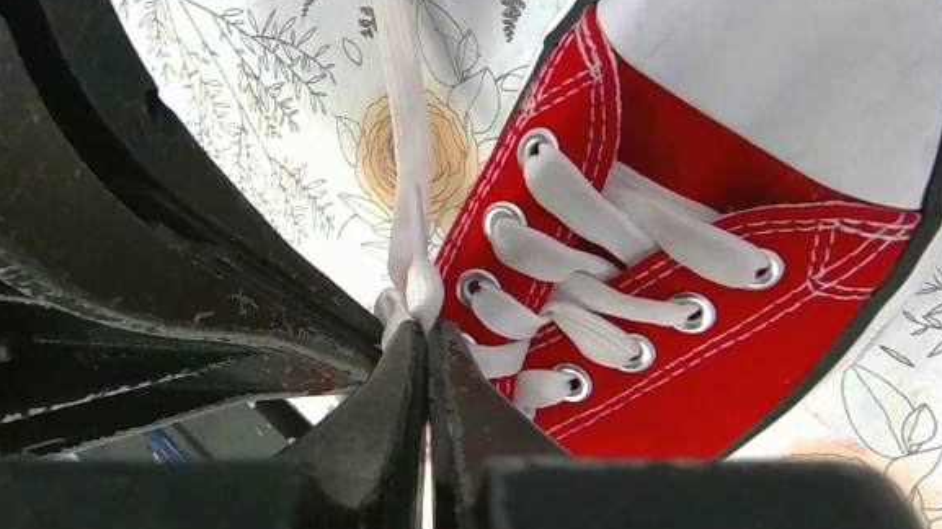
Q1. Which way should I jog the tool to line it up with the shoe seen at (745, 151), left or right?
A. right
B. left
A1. A

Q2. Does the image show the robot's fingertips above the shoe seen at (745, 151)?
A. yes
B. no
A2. B

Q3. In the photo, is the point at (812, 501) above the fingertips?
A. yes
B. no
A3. B

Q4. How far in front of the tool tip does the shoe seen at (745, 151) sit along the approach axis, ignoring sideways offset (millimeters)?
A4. 12 mm.

